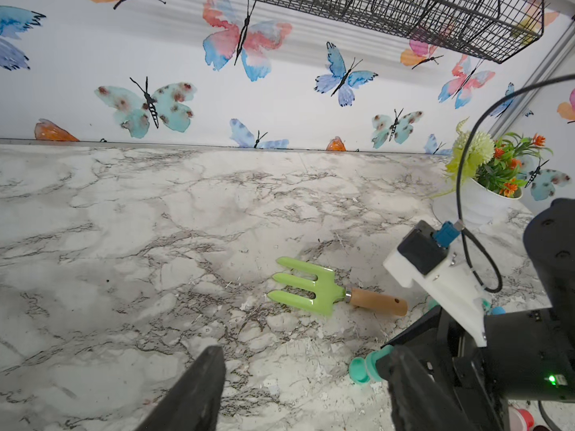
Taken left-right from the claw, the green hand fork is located 3.8 cm right.
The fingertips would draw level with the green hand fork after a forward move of 22.0 cm.
